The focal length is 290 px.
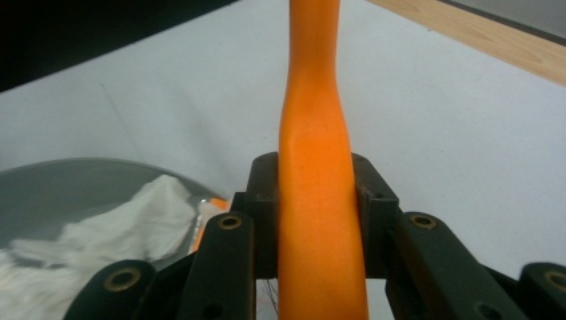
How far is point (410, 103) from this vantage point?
0.232 meters

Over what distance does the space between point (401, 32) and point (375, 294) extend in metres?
0.253

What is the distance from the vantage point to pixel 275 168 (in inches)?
3.76

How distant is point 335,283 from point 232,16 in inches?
13.23

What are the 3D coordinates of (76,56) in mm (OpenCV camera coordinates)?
(-231, -116, 323)

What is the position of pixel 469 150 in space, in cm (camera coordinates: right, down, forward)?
(13.0, -0.7, 20.1)

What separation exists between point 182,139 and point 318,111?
0.156 m

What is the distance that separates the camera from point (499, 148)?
0.655 ft

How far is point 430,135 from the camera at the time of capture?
21.1 cm

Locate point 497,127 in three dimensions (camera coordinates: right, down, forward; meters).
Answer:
(0.158, -0.024, 0.211)

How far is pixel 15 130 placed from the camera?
9.53 inches

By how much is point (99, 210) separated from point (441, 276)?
0.690 feet

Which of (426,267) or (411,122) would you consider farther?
(411,122)

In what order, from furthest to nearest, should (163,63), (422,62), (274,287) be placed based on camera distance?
1. (163,63)
2. (422,62)
3. (274,287)

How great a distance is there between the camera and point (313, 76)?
98mm

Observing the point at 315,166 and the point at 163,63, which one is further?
the point at 163,63

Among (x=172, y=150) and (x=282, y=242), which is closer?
(x=282, y=242)

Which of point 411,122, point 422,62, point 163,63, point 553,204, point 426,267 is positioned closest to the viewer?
point 426,267

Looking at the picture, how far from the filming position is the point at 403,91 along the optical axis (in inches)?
9.46

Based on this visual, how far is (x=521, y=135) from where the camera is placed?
20.6cm

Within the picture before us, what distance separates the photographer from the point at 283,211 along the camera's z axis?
81mm

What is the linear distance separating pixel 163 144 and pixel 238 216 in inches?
6.72

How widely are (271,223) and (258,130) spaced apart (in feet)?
0.506
